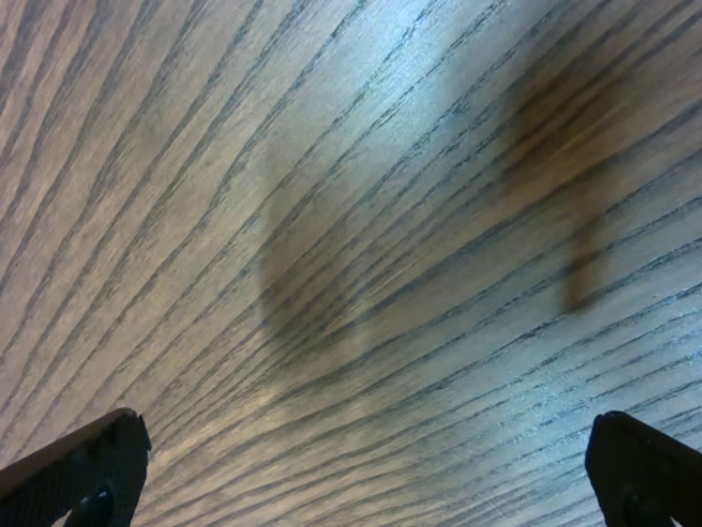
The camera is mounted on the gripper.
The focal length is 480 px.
How far off is the point at 481,324 from whoever took this picture? 4.8in
Which is nearer to us in this shot, the point at 500,346 or the point at 12,416? The point at 500,346
Along the viewing direction, how far away is the point at 389,453? 5.8in
the depth at the point at 606,173? 4.0in
Range to the point at 443,448? 5.6in
Measure the straight-line distance from the point at 500,346 to the point at 389,453. 2.1in
